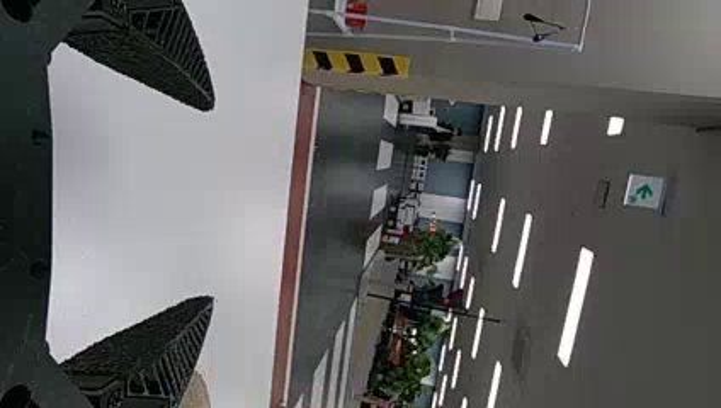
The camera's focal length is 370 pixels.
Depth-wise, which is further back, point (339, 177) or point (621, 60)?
point (339, 177)
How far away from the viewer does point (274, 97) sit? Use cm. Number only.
47
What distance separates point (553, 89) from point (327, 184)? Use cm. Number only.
236
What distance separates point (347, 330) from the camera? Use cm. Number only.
614
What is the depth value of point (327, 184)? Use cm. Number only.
382
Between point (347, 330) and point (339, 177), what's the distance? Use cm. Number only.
310
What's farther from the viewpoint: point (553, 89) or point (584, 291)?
point (584, 291)
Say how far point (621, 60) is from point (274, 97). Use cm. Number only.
196
